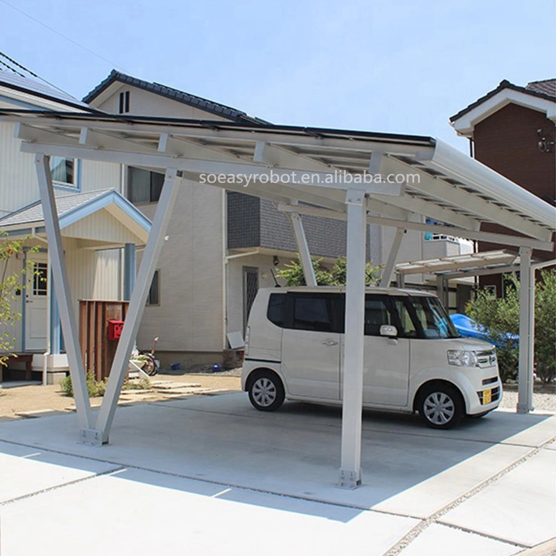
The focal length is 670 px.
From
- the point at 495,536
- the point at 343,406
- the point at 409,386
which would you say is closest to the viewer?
the point at 495,536

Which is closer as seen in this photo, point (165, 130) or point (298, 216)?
point (165, 130)

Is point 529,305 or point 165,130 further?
point 529,305

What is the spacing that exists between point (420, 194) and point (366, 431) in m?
3.03

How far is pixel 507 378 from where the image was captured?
559 inches

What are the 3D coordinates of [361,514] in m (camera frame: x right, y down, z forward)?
(0.62, 1.76, 4.98)

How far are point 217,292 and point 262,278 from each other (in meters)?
1.72

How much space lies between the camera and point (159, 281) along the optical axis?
62.2 feet

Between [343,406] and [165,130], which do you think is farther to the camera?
[165,130]

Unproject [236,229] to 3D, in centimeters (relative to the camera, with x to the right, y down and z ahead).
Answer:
(-112, -128, 1778)

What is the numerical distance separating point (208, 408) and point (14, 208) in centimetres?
689

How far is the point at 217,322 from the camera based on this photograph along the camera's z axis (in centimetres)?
1775

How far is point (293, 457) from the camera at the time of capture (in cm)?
685

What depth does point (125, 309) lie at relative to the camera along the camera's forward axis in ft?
43.4

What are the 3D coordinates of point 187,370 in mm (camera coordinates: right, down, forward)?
(-2397, 2441, 17734)

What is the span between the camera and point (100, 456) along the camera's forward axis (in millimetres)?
6773

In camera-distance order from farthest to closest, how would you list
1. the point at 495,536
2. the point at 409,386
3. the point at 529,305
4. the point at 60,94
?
the point at 60,94 > the point at 529,305 > the point at 409,386 > the point at 495,536

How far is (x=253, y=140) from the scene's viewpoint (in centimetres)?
633

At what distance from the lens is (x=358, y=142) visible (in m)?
5.83

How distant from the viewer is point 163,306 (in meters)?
18.8

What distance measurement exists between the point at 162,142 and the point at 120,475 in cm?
333

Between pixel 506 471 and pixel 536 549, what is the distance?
216 centimetres

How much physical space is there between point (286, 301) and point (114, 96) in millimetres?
13403
